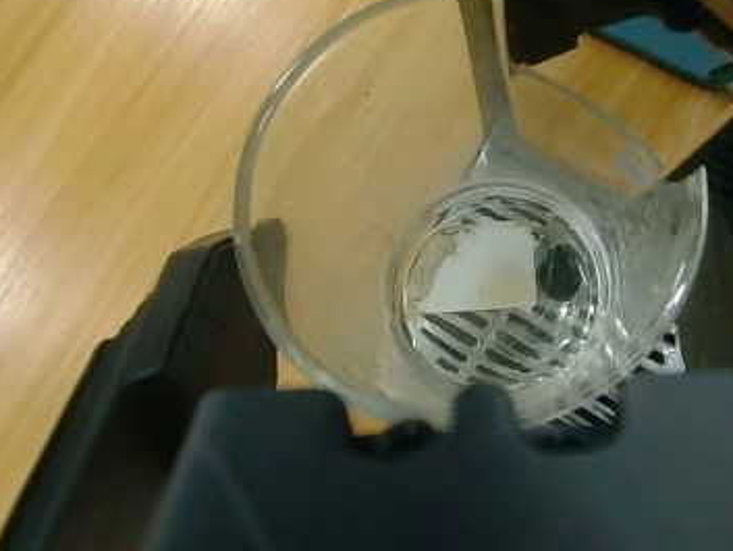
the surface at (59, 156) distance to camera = 9.5 inches
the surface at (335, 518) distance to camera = 1.9 inches
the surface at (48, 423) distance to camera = 8.8 inches
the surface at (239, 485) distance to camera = 2.1 inches
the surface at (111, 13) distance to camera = 9.8 inches
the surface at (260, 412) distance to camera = 2.3 inches
